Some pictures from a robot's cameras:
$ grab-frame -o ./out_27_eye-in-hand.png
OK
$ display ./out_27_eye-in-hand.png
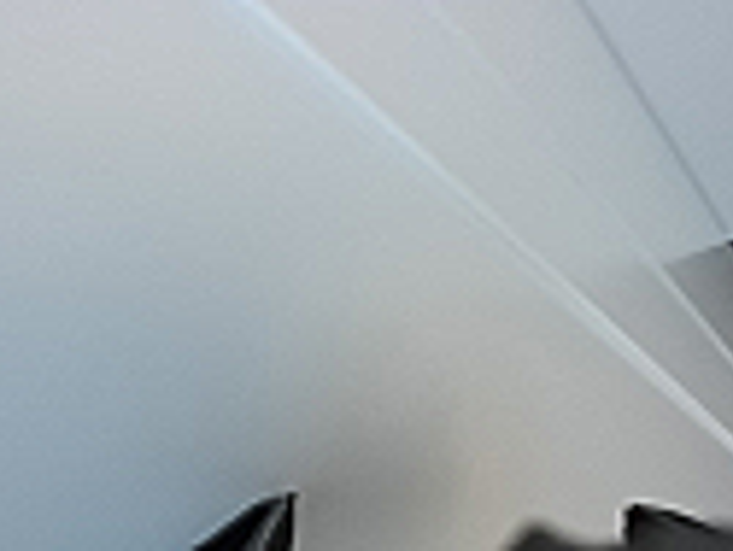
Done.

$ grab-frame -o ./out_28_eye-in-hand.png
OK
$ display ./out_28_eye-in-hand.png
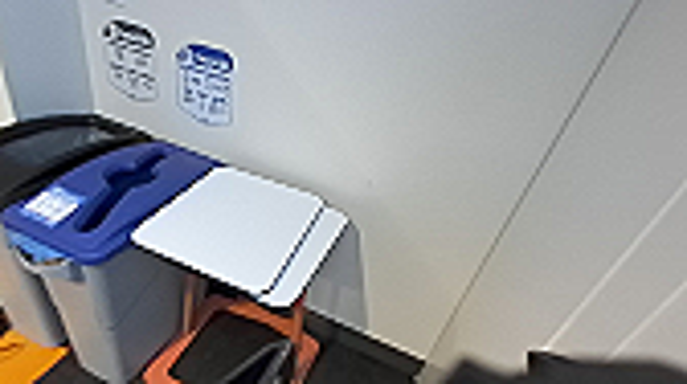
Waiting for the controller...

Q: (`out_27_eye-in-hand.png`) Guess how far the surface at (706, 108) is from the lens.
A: Approx. 824 mm.
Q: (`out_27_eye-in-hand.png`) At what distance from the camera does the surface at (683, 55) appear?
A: Approx. 755 mm.
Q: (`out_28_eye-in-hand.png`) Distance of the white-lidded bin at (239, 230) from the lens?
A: Approx. 978 mm.
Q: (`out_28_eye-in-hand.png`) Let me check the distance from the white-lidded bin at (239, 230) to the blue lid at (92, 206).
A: Approx. 378 mm.
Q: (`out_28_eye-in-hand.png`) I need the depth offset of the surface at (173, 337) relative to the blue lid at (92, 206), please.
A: Approx. 373 mm.
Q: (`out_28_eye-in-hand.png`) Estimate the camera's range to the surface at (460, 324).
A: Approx. 1172 mm.
